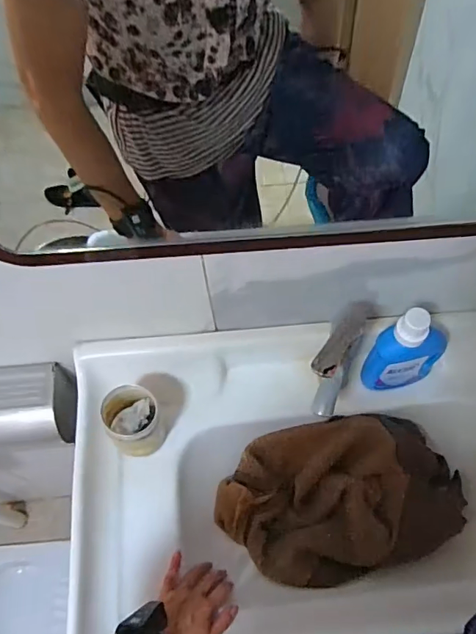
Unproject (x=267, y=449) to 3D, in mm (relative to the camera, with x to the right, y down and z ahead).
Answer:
(51, 227, 754)

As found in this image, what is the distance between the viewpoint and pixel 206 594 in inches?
22.75

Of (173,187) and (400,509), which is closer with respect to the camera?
(400,509)

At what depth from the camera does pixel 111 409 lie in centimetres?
67.9

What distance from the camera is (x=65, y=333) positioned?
778mm

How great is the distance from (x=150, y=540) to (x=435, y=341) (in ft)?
1.689

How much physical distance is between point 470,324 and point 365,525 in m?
0.382

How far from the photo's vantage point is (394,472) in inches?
26.59

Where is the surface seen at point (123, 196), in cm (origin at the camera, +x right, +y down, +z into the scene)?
(-17.5, -17.6, 82.1)

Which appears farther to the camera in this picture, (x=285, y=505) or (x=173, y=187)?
(x=173, y=187)

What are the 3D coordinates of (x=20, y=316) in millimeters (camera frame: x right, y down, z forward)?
(-322, 12, 760)

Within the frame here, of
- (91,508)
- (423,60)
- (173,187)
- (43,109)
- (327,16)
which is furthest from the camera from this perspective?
(327,16)

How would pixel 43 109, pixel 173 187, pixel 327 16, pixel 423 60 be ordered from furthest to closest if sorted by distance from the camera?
pixel 327 16 > pixel 423 60 > pixel 173 187 > pixel 43 109

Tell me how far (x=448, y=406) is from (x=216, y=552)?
0.463m

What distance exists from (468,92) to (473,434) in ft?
2.444

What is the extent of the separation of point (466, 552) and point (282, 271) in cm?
52.2

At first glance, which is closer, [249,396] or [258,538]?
[258,538]

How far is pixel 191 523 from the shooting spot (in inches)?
26.53

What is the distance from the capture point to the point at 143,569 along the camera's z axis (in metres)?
0.619

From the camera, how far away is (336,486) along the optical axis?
2.266 ft

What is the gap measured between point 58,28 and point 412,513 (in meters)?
0.798

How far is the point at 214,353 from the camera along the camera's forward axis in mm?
760

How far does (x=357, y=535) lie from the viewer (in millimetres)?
644
